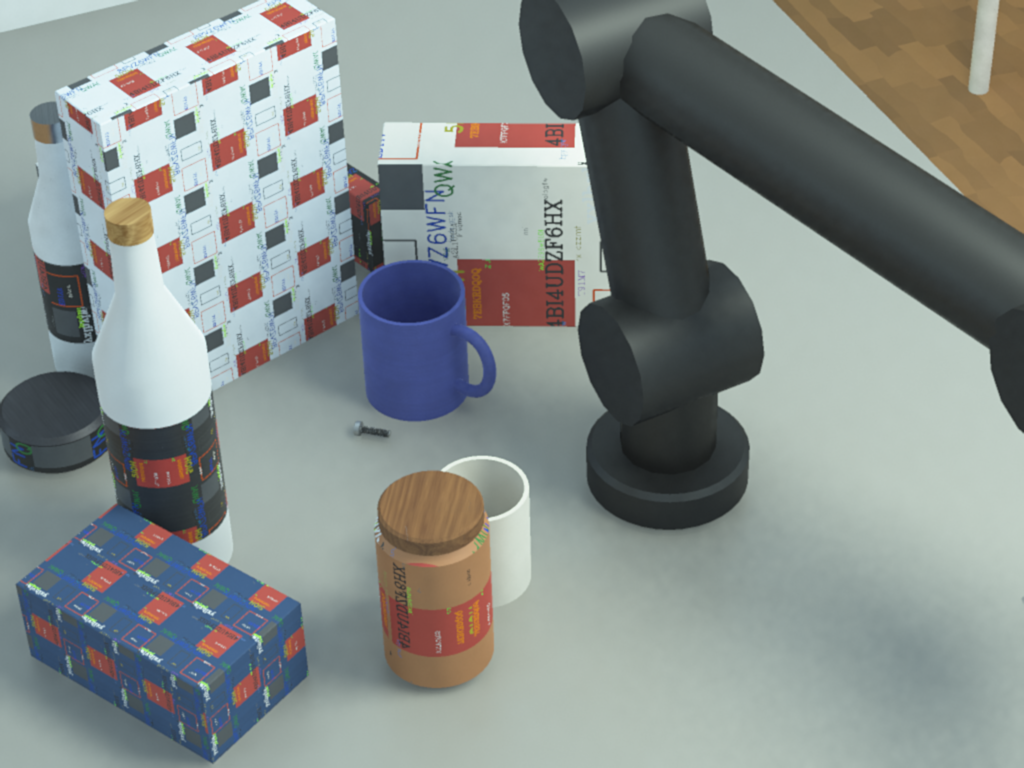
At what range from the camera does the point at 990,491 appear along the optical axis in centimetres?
178.7

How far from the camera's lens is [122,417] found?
1.633m

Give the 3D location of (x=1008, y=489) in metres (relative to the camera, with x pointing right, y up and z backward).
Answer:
(0.361, -0.077, -1.788)

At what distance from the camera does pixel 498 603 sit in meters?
1.708

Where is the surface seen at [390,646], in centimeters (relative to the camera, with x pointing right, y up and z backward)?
(-8.1, -17.5, -164.2)

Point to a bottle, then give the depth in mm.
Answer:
(158, 394), 1616 mm

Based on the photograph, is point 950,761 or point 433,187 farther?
point 433,187

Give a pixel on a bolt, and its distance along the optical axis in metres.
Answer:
(369, 430), 1.843 metres

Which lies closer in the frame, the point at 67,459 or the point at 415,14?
the point at 67,459

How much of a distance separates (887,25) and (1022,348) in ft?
7.248

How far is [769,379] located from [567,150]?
0.771 feet

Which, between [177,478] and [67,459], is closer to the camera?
[177,478]

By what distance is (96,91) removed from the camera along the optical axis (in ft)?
5.641

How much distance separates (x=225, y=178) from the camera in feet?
5.878

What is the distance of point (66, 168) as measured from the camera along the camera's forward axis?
70.66 inches

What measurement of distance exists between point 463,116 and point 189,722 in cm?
75.8

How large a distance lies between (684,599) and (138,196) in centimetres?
47.9

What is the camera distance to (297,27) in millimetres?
1777

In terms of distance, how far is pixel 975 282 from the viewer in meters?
1.472
